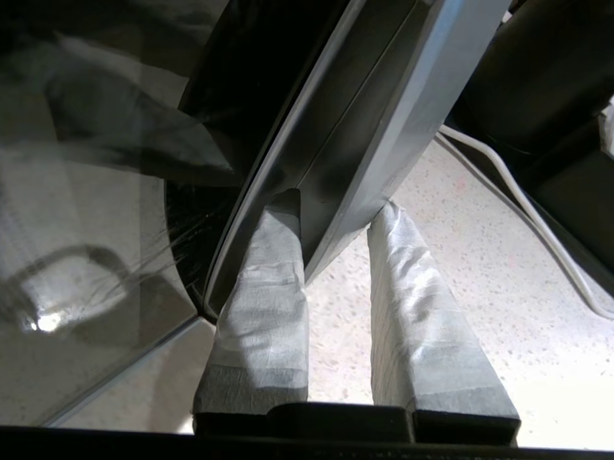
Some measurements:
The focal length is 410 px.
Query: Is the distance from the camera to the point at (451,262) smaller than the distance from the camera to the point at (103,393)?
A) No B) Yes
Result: A
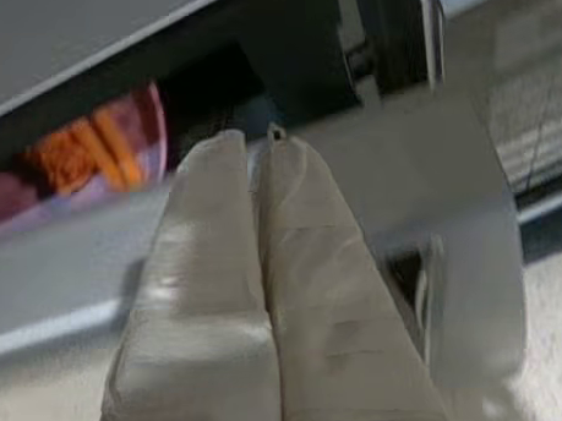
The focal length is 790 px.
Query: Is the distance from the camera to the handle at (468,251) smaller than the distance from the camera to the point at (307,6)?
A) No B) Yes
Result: B
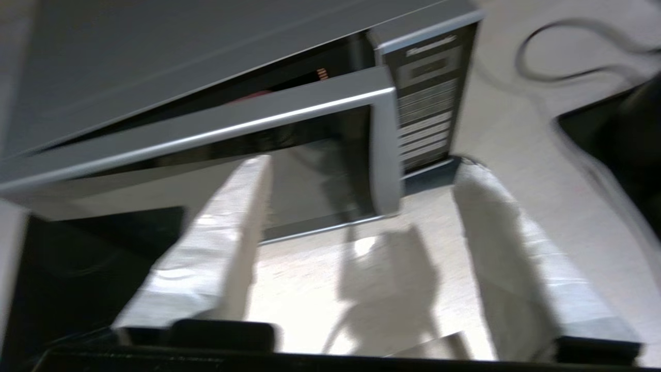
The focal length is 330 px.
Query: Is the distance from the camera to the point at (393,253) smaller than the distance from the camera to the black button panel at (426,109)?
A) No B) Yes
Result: A
